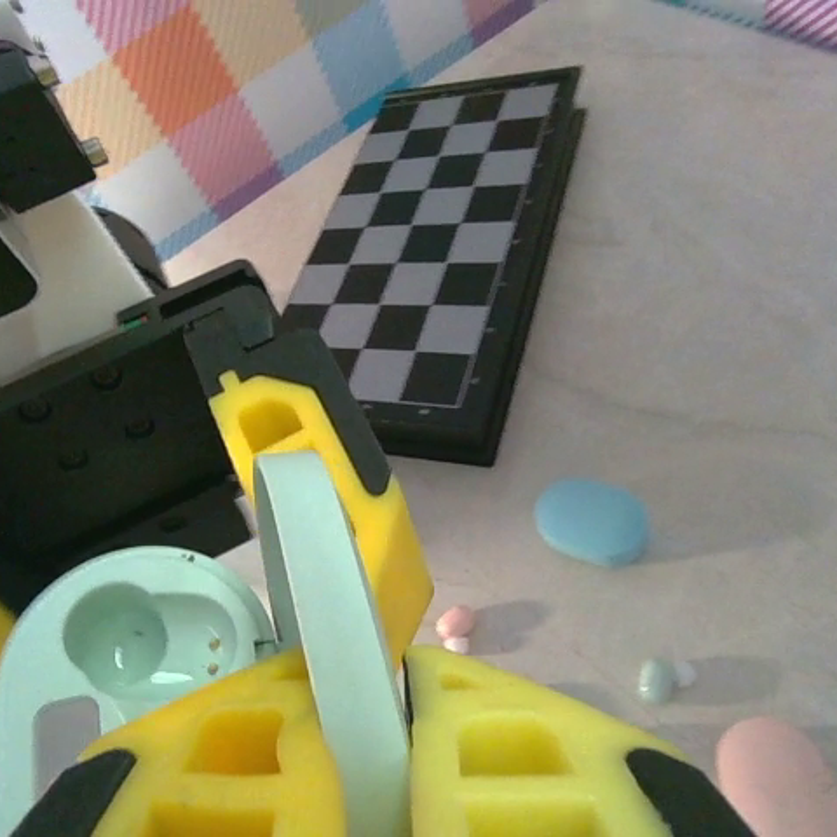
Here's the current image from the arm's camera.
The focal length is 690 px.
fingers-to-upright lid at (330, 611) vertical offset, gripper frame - 24 mm up
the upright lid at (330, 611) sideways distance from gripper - 5 mm to the left
